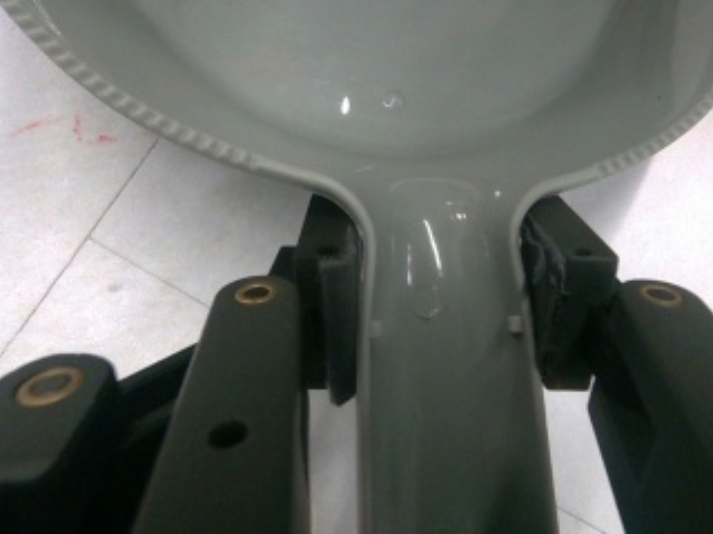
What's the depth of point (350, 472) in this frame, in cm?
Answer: 11.2 centimeters or so.
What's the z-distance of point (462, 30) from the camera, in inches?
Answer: Looks like 4.5 inches.
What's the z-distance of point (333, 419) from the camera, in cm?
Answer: 11.3 centimeters, roughly.
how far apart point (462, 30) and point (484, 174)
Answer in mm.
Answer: It comes to 41 millimeters.
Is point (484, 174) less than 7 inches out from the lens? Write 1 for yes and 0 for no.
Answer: 1
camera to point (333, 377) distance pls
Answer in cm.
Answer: Its depth is about 8.3 centimeters.
